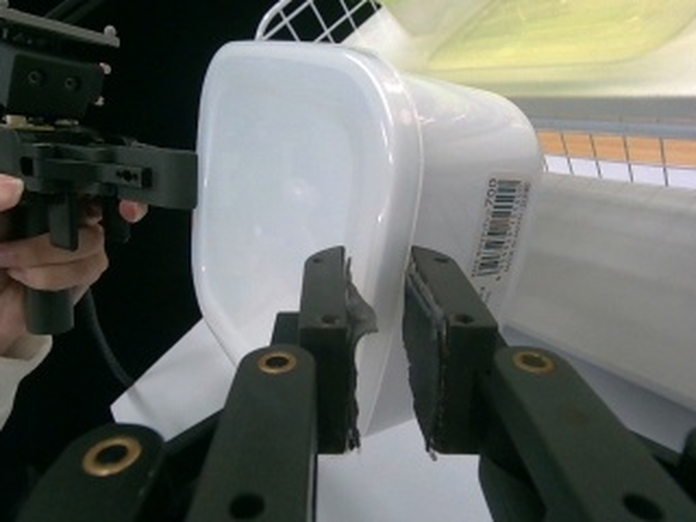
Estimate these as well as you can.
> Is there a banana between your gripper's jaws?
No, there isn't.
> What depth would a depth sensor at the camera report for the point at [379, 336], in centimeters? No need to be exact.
10 cm
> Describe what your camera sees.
A dark gripper's jaws are at the edge of a white plastic container with a barcode, while a hand holds another dark gripper device on the left.
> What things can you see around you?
I see a white container with a barcode, black gripper jaws, a hand holding another dark device, and white wire mesh.
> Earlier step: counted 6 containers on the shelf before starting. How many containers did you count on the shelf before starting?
I counted 6 containers on the shelf.
